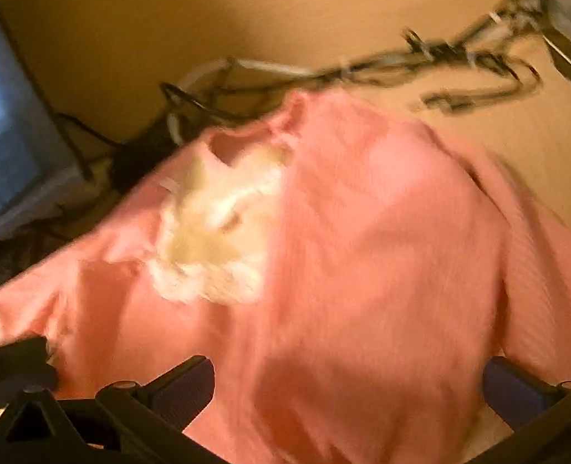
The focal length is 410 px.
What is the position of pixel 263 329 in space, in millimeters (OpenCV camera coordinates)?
(-11, 45, 191)

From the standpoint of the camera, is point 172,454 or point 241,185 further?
point 241,185

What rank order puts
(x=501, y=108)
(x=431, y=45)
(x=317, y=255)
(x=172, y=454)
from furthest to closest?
(x=431, y=45) → (x=501, y=108) → (x=317, y=255) → (x=172, y=454)

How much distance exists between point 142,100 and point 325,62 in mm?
223

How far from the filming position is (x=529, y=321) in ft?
0.457

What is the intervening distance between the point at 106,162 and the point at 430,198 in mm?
453

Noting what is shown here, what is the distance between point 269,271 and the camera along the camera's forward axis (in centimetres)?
21.7

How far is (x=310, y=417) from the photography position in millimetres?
145

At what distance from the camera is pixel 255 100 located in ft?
1.398

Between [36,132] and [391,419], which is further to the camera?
[36,132]

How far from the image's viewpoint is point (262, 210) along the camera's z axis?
0.871 ft

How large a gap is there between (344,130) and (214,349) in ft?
0.548

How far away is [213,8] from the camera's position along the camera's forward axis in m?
0.384

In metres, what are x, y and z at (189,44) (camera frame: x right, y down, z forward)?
(-0.109, -0.204, 0.414)

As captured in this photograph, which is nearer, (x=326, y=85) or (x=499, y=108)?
(x=499, y=108)

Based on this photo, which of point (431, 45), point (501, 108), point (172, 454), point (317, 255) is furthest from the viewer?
point (431, 45)

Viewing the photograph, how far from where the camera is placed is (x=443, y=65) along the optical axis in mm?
348

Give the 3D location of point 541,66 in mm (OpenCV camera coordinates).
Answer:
(210, -147, 285)

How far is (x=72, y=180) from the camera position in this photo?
29.5cm

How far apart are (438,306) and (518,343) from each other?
35 mm

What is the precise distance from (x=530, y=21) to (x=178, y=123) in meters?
0.348

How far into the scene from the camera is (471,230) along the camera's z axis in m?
0.165

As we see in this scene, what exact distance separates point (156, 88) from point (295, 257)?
34.2cm
